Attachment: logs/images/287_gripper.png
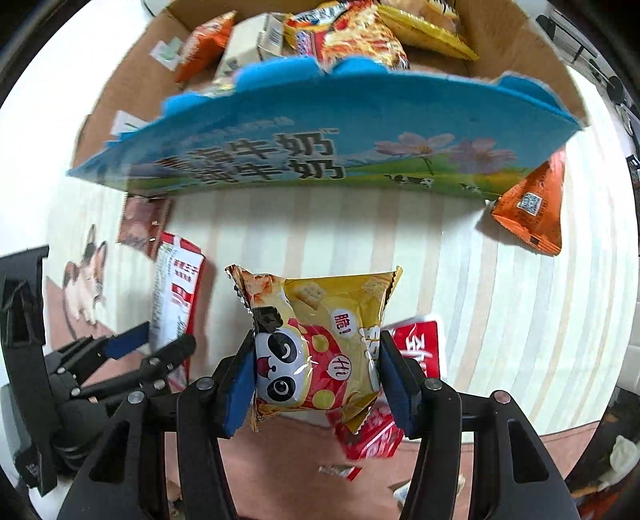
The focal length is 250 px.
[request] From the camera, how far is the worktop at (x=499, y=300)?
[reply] ~13.0 cm
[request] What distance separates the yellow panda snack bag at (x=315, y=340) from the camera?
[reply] ~9.6 cm
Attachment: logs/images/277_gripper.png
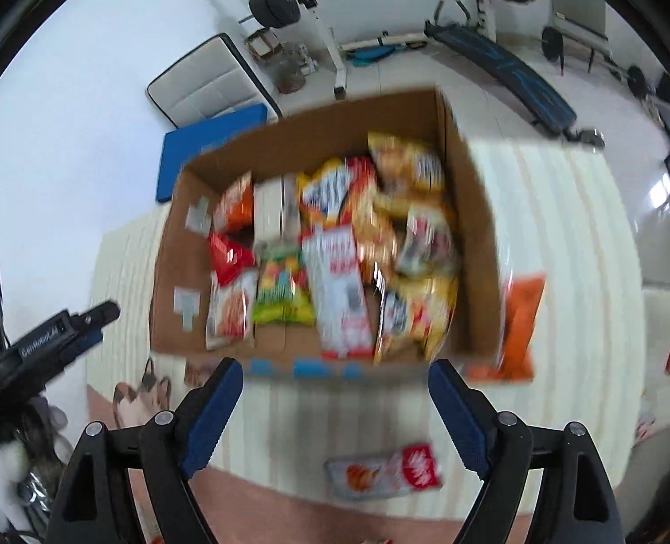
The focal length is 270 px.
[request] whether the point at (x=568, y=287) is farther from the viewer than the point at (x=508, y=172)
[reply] no
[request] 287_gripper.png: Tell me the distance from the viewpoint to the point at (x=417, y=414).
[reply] ~6.1 cm
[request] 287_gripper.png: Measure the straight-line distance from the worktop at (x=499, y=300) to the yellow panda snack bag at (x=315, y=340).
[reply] ~12.6 cm
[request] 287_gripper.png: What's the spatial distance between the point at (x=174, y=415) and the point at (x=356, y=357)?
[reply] ~7.2 cm
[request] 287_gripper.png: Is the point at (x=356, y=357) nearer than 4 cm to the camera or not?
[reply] no
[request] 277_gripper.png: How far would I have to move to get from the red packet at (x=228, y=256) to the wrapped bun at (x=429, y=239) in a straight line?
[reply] ~23.4 cm
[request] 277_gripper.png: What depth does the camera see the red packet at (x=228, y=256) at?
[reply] ~32.1 cm
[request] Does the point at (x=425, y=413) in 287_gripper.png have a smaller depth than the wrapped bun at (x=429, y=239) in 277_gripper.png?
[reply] yes
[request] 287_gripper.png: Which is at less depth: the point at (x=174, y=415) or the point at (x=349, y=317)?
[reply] the point at (x=174, y=415)
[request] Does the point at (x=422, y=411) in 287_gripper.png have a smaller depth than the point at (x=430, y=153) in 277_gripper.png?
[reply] yes
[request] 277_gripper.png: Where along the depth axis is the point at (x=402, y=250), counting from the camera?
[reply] ~23.4 cm
